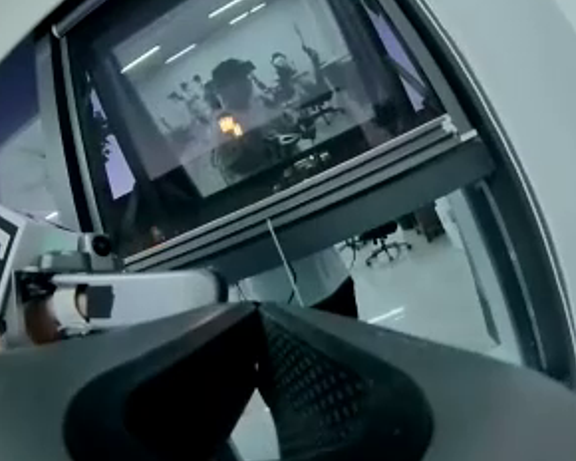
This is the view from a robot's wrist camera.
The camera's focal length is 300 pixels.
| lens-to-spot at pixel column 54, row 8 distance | 556 mm. |
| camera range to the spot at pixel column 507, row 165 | 448 mm. |
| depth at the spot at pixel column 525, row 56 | 303 mm. |
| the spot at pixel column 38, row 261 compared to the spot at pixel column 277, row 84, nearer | The spot at pixel column 38, row 261. |
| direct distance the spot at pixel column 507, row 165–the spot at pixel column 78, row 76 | 1013 mm. |
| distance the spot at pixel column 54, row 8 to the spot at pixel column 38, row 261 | 908 mm. |
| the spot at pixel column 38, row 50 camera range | 598 mm. |
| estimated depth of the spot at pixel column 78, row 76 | 627 mm. |
